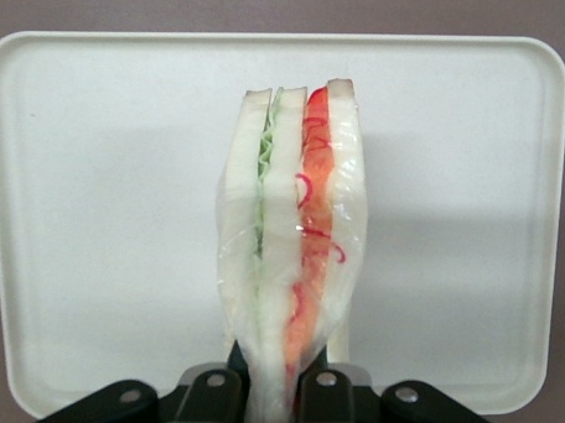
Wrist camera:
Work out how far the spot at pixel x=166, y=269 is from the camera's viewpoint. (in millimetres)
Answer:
344 mm
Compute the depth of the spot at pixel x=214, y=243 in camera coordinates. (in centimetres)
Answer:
33.9 cm
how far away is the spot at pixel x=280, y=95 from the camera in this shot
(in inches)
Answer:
7.7 in
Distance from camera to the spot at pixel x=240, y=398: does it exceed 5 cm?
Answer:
Yes
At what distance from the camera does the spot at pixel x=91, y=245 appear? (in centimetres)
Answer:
34.3 cm
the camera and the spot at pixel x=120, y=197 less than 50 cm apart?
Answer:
Yes
